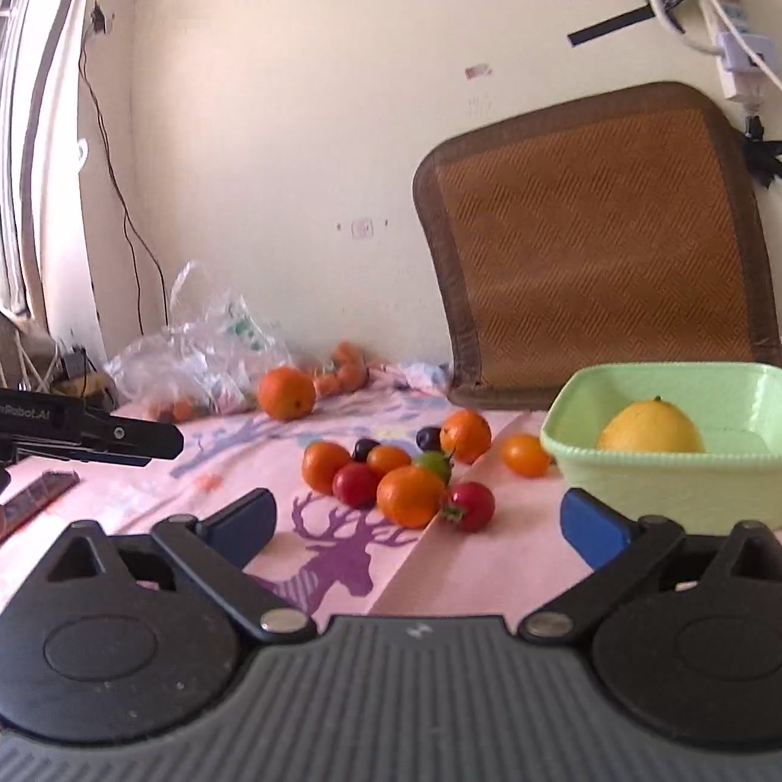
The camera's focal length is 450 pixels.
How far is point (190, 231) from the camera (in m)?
0.750
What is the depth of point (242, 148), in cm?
63.5
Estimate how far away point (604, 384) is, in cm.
33.8
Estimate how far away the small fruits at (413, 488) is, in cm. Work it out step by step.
True span ≈ 3.8 cm
Edge pixels: (399, 525), (423, 466)
Span in pixels = √((423 - 399)² + (525 - 466)²) = 64 px
Distance from the camera = focal length × true span / span in pixels = 450 × 3.8 / 64 = 26.7 cm
